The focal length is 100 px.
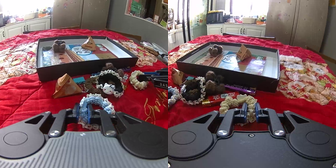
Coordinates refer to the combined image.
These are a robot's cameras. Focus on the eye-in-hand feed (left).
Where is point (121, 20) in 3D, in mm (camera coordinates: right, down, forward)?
(575, -973, 1171)

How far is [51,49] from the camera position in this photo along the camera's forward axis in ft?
1.050

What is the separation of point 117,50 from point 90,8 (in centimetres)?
127.2

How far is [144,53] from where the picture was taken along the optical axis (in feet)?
1.509

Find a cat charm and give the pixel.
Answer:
[108,89]

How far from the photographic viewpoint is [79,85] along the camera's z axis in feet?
0.687

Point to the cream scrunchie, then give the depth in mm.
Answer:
[136, 83], 221 mm

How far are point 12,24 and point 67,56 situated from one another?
1.716m

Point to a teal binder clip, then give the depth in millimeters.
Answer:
(79, 80), 218 millimeters

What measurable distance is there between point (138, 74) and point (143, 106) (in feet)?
0.331

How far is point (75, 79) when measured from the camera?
0.221 m

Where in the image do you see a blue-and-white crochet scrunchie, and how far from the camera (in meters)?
(96, 102), 0.157 meters

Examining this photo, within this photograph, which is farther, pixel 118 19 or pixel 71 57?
pixel 118 19

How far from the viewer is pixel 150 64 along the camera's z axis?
364 mm

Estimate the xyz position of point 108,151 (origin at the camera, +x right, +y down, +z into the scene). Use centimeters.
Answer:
(1.4, 3.8, 4.3)

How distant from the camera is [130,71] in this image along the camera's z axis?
11.08 inches

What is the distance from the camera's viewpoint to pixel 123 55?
347mm

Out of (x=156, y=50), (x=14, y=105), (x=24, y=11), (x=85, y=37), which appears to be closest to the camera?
(x=14, y=105)

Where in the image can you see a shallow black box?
(84,69)

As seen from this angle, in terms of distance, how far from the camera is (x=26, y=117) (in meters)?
0.141

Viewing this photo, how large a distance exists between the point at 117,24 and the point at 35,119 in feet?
5.383

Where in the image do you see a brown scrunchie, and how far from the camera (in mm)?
(59, 46), 294 mm

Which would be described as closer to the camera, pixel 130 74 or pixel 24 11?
pixel 130 74
